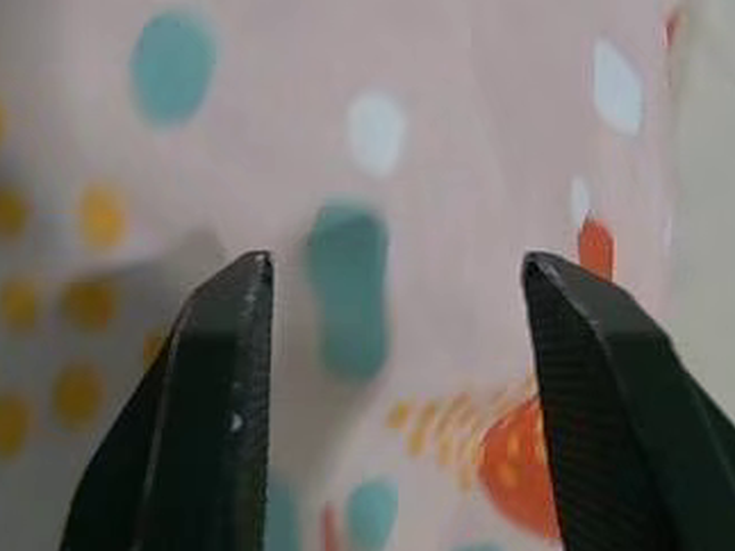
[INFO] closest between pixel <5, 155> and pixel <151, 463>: pixel <151, 463>
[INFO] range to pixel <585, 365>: 9 centimetres
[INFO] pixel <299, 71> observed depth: 14 centimetres
